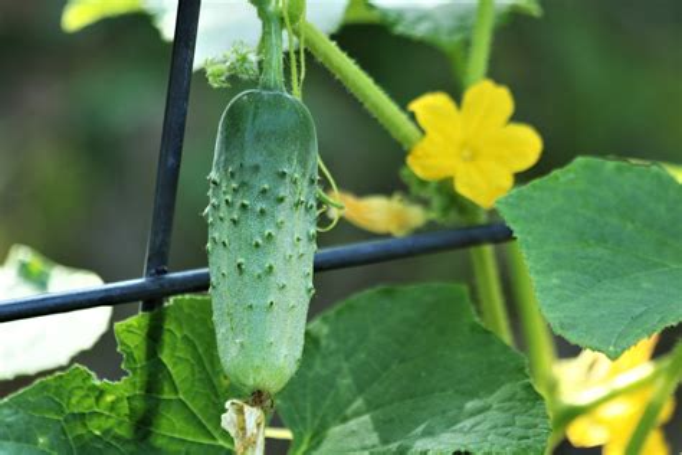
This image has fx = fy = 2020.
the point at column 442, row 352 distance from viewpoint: 737 millimeters
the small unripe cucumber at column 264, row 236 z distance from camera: 637 millimeters
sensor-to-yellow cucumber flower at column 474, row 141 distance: 777 millimeters
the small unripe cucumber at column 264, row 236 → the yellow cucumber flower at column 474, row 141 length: 163 millimeters
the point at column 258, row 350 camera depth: 623 millimeters
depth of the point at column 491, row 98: 773 millimeters
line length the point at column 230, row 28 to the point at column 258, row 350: 217 millimeters
